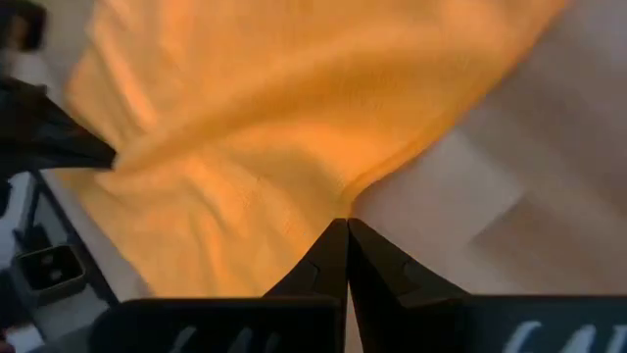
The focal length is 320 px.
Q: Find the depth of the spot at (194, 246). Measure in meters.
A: around 0.232 m
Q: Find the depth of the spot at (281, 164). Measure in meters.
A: around 0.185 m
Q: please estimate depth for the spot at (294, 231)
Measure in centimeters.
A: around 18.8 cm
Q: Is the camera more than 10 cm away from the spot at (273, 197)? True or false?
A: true
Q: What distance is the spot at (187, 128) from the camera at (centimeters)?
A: around 21.6 cm
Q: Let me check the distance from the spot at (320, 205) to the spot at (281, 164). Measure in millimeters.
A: around 34 mm
